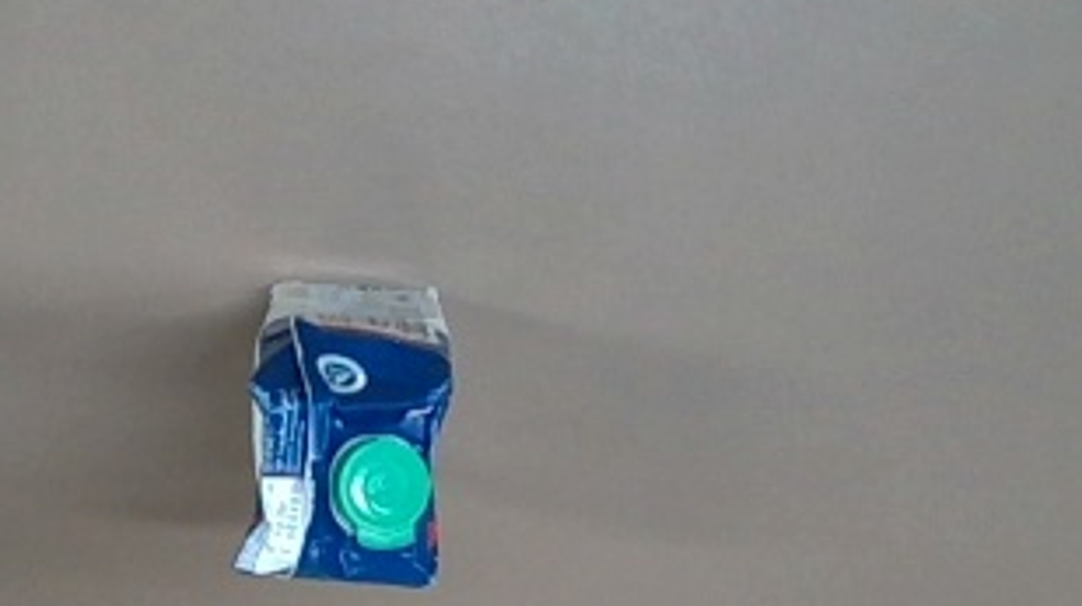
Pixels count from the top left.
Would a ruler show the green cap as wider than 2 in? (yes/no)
no

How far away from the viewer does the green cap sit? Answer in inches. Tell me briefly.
The camera depth at the green cap is 16.8 in.

